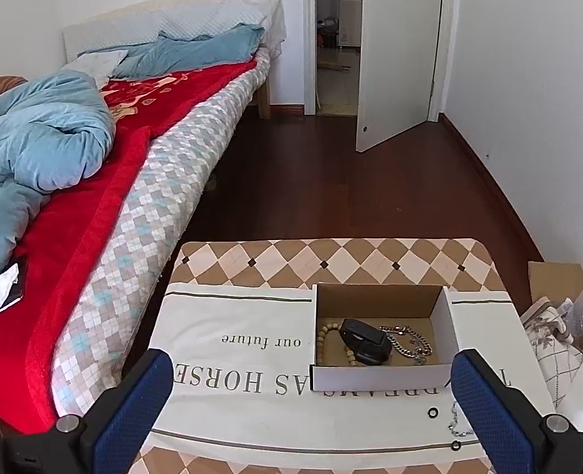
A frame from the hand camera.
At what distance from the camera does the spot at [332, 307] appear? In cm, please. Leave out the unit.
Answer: 46.9
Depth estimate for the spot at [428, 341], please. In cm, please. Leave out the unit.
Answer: 44.0
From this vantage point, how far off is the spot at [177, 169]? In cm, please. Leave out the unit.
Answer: 81.4
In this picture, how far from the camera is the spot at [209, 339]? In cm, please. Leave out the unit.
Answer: 46.3
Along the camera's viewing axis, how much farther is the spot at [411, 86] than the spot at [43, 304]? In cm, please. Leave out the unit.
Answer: 141.7
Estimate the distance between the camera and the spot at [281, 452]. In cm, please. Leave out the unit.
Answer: 33.7
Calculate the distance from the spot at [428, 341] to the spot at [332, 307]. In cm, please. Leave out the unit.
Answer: 14.7
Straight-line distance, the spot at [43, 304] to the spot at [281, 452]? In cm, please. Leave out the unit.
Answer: 43.1
